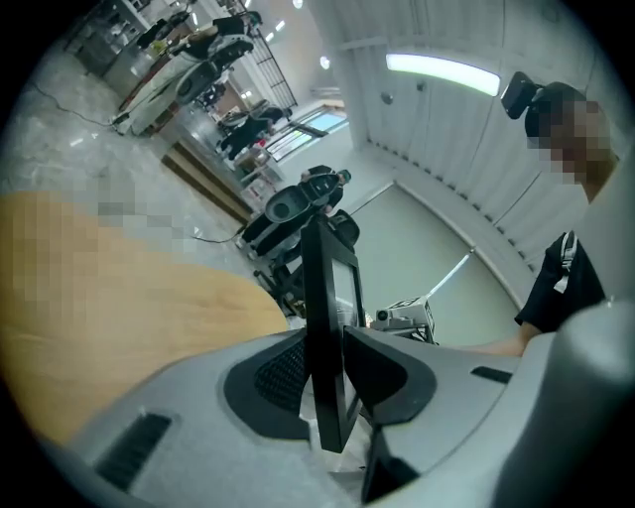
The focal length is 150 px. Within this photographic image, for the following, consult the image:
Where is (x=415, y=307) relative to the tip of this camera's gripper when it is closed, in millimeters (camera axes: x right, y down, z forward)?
(172, 50, 145)

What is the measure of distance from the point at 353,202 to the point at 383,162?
3.500 feet

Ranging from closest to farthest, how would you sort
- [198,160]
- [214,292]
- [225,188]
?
[214,292] → [198,160] → [225,188]

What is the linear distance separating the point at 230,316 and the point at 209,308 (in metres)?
0.072

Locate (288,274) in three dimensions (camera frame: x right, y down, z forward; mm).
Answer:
(-275, 166, 1190)

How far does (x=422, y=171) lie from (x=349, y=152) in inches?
60.52

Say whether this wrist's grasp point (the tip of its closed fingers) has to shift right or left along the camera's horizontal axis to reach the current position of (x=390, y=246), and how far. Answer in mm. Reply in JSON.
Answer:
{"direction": "right", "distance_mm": 1008}

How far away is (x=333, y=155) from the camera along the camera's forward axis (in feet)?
9.591

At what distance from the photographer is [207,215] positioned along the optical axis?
135.2 centimetres

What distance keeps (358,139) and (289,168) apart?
1652 mm

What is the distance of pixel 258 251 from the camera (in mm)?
1713

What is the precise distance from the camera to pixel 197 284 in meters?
0.358

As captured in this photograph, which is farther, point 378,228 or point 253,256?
point 378,228

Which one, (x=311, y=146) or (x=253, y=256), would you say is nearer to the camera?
(x=253, y=256)

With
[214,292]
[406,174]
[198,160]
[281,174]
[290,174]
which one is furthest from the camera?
[290,174]

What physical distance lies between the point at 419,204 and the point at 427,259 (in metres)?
0.937

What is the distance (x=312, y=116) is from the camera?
4553 mm

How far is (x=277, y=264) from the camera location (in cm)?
126.7

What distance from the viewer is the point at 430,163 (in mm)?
1809

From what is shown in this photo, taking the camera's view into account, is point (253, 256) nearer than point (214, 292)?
No

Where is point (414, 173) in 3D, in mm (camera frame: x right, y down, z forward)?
(1551, -1367, 2123)

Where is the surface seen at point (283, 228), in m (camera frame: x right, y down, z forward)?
(-0.441, -0.286, 1.652)

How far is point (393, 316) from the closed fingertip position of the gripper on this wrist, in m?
0.225

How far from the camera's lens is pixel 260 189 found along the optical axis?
2.277 meters

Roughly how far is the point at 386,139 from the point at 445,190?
138.3 cm

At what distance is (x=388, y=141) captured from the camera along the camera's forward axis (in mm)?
2215

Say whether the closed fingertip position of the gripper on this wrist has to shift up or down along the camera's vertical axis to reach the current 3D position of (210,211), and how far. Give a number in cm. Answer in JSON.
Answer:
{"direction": "up", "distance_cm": 53.5}
